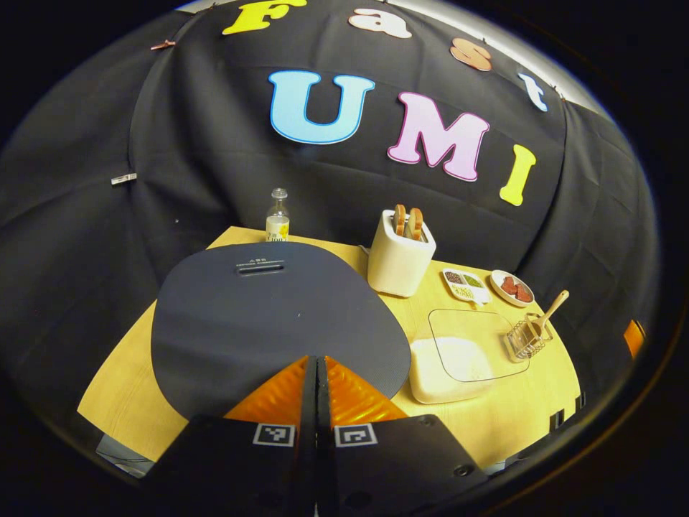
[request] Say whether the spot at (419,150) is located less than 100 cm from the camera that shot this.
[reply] Yes.
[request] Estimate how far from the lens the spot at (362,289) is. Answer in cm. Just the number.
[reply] 23.8
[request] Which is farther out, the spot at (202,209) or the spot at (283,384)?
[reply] spot at (202,209)
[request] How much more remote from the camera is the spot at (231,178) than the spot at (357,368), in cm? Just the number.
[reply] 48.4
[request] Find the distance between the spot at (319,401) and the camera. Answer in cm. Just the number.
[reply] 9.1
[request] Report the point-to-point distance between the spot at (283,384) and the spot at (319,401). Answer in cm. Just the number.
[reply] 2.6
